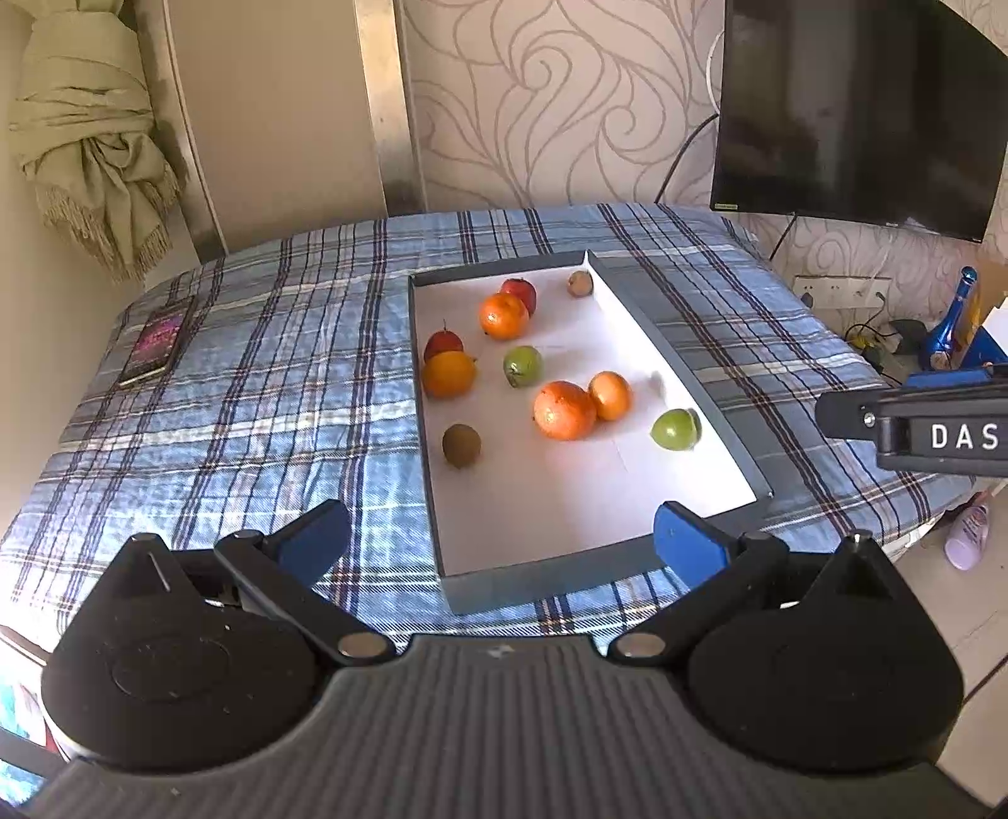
[request] If you need the longer item, which of the tray at pixel (x=540, y=518) or the orange at pixel (x=561, y=411) should you not choose?
1. the tray 2. the orange
[reply] 2.
[request] Shooting from very close at one fixed distance, which of the tray at pixel (x=540, y=518) or the green fruit at pixel (x=677, y=428) would need more photos stitched together to cover all of it?
1. the tray 2. the green fruit
[reply] 1.
